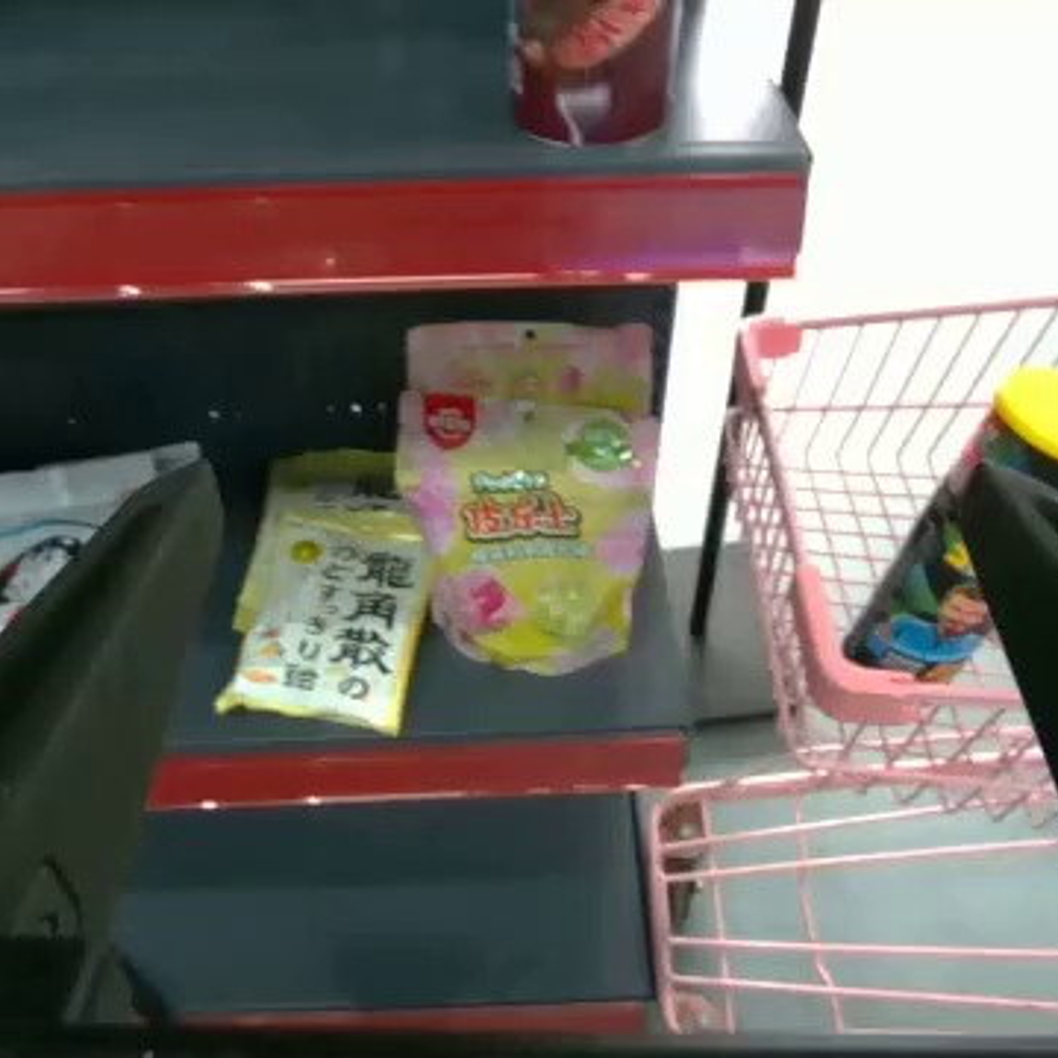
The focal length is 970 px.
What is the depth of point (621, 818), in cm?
103.3
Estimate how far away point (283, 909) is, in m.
0.984
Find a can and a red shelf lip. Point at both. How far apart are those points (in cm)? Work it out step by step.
Can: at (595, 45), depth ≈ 34.7 cm
Red shelf lip: at (16, 248), depth ≈ 37.2 cm
Difference in the image plane ≈ 23.1 cm
Depth difference = 37.2 − 34.7 = 2.5 cm
Distance = √(difference in the image plane² + depth difference²) = √(23.1² + 2.5²) = 23.2 cm
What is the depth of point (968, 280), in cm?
201.1
